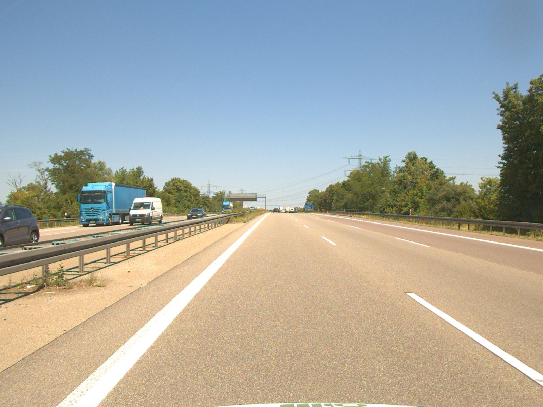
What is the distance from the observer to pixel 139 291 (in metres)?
9.84

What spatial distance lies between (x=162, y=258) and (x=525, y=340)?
11539 millimetres

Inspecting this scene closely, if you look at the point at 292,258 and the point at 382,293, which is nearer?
the point at 382,293

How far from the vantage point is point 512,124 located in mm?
35592

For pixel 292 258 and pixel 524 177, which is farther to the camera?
pixel 524 177

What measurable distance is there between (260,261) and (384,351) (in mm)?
9332

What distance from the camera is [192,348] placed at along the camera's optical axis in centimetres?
595

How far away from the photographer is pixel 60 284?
10.2 metres

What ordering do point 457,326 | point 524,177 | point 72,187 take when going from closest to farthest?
point 457,326
point 524,177
point 72,187

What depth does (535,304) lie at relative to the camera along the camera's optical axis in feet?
28.4

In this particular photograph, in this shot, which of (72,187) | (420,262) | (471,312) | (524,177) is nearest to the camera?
(471,312)

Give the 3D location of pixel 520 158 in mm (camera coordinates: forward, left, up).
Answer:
(36844, -17042, 2942)

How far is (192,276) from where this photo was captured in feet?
39.2

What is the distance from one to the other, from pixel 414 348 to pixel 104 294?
5.73m

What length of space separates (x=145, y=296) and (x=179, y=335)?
9.81 ft

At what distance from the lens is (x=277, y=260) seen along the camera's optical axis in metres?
15.2

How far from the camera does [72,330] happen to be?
22.3 ft

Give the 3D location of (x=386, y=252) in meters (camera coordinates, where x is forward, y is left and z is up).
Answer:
(18.22, -3.85, -1.58)

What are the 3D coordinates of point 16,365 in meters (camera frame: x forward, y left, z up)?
(5.30, 2.41, -1.46)

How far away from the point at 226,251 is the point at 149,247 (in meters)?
3.55

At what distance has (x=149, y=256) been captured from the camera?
16807mm

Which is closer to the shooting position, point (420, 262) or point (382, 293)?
point (382, 293)

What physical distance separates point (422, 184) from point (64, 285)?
67.0 metres
